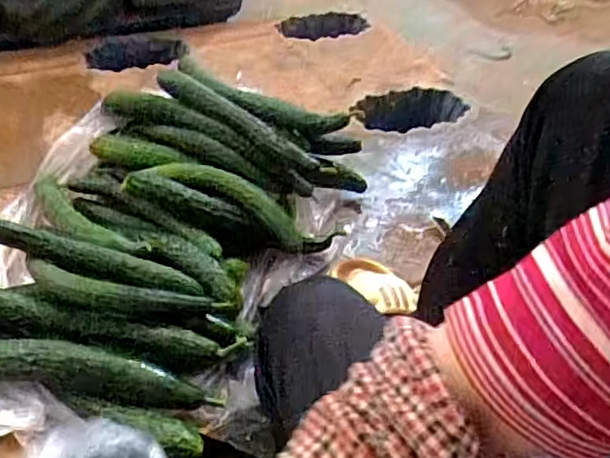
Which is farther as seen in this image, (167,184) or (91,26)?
(91,26)

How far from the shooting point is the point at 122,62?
1.37m

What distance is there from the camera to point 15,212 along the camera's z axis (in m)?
0.86

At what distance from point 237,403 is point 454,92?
870 mm

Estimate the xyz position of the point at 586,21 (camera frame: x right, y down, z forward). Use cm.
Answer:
(82.3, -61.0, 183.2)

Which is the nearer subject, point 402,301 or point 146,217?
point 402,301

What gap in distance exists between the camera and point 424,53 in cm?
160.7

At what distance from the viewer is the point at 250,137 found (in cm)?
88.3

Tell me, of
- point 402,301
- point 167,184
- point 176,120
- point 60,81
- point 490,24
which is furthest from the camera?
point 490,24

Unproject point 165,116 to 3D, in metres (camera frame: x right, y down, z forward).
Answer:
(-0.226, -0.180, 0.924)

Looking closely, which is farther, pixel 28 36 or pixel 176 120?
pixel 28 36

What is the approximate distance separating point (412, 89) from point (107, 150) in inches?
25.71

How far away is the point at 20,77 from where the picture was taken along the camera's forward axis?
124.5 centimetres

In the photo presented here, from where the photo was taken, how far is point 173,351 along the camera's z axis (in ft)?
2.21

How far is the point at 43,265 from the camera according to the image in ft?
2.29

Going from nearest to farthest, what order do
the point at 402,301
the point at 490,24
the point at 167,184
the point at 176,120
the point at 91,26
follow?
the point at 402,301, the point at 167,184, the point at 176,120, the point at 91,26, the point at 490,24

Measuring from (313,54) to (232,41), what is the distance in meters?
0.20

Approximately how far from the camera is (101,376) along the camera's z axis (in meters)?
0.63

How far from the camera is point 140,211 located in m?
0.86

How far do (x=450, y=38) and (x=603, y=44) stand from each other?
478mm

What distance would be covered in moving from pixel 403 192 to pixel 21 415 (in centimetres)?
68.2

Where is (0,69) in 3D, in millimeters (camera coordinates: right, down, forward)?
(-693, -363, 1270)

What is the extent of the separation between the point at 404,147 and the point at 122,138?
1.689ft
